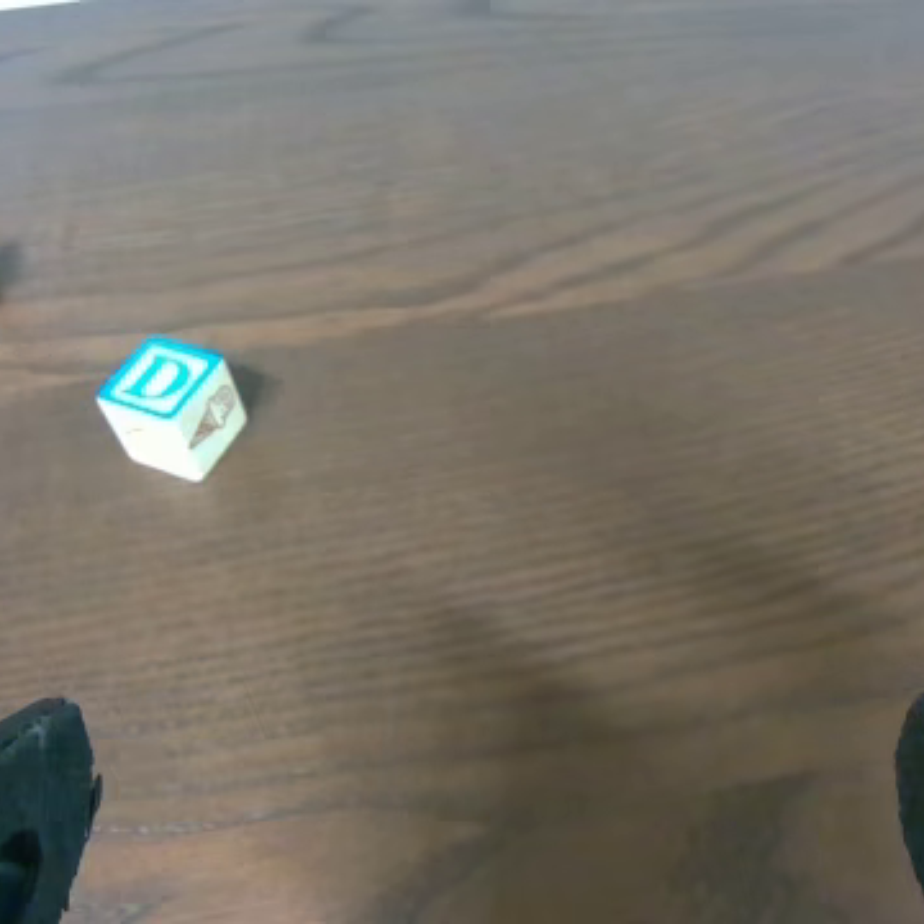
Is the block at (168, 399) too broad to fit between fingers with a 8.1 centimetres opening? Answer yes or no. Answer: no
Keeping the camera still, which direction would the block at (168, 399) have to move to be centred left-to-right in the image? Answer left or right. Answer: right
